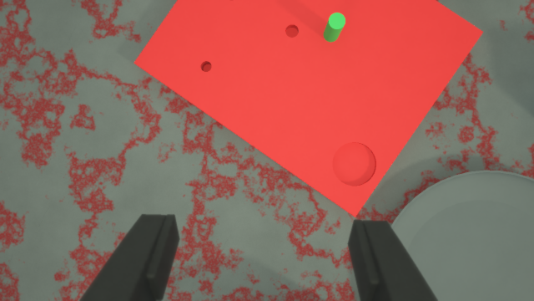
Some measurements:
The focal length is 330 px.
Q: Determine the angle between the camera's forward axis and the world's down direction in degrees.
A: 2
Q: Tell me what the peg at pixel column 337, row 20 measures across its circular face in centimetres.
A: 1.2
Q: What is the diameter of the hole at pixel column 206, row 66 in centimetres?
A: 0.8
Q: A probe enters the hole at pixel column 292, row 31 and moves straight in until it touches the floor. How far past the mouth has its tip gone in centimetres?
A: 0.6
